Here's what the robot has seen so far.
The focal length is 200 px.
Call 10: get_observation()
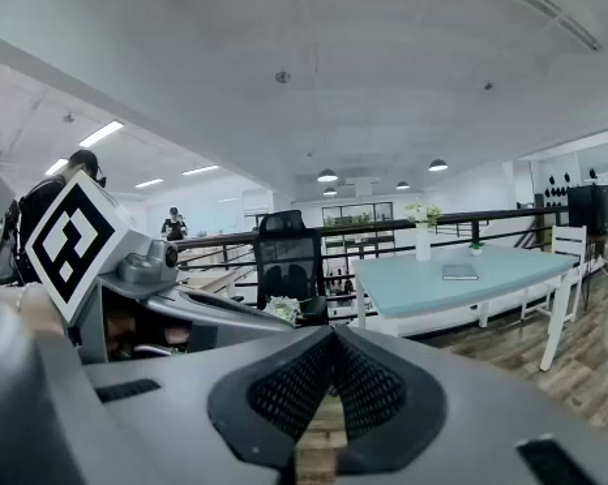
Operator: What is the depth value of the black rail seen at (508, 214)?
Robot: 1.22 metres
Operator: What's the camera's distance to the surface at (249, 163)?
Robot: 3.93 metres
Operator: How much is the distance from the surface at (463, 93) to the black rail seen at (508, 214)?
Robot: 3.21 metres
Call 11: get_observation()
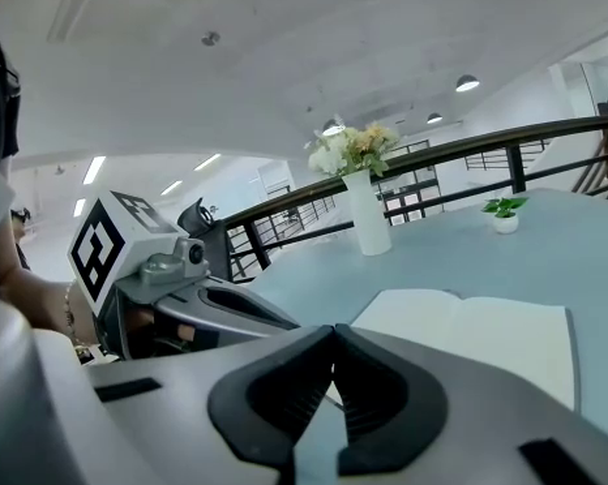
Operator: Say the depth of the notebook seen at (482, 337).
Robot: 0.17 metres
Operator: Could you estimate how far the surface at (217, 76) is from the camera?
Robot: 2.58 metres
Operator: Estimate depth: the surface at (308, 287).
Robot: 0.50 metres
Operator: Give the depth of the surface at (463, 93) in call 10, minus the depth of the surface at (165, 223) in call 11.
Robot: 2.28 metres
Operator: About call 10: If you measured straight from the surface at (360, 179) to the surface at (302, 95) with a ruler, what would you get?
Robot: 3.92 metres
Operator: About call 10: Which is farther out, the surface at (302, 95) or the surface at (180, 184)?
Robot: the surface at (180, 184)
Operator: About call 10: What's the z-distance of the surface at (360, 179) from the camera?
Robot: 6.37 metres
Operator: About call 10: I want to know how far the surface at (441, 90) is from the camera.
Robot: 2.54 metres
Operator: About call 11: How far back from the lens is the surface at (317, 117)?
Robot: 4.44 metres
